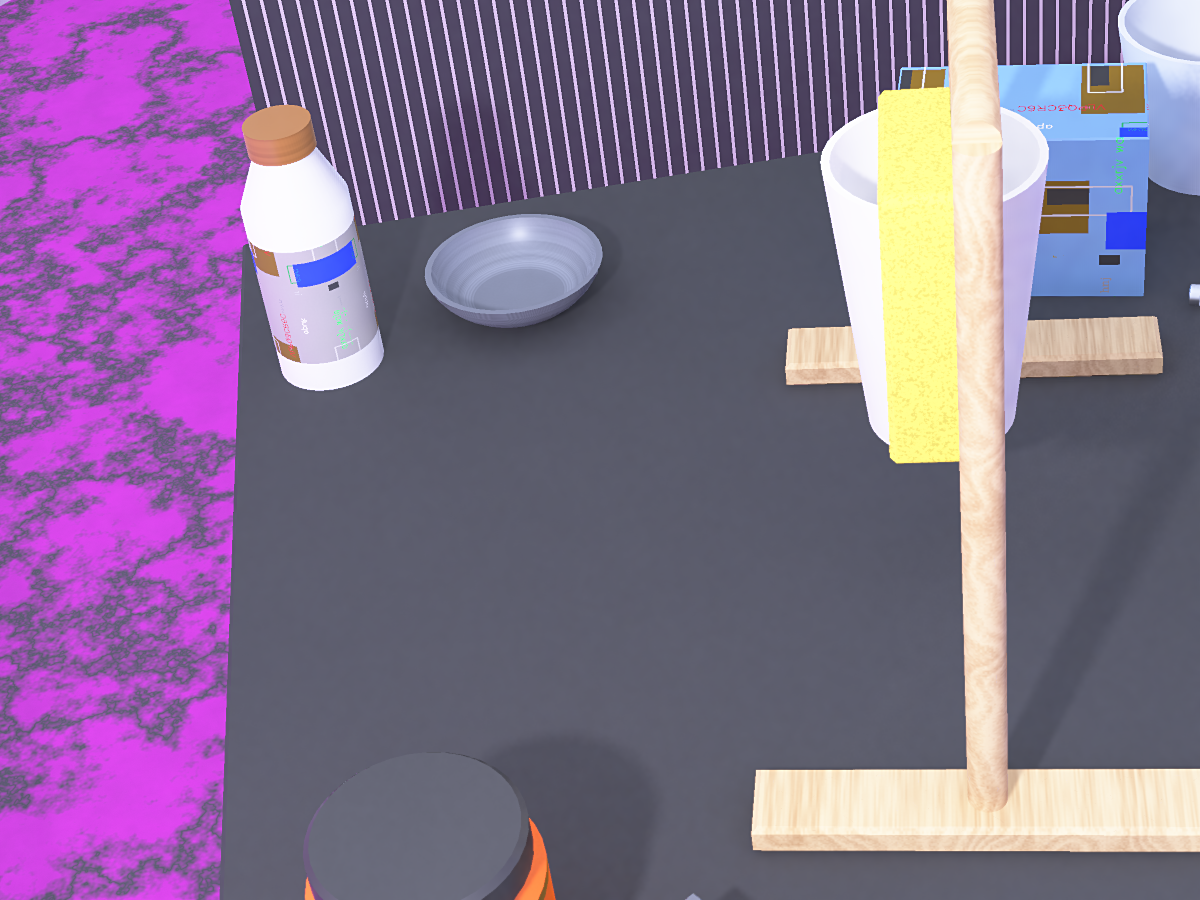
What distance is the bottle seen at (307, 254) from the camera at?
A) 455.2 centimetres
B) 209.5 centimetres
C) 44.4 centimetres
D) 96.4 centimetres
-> D
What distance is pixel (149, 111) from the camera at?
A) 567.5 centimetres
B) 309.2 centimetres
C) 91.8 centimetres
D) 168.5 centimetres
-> B
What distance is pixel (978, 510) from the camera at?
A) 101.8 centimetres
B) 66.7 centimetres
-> B
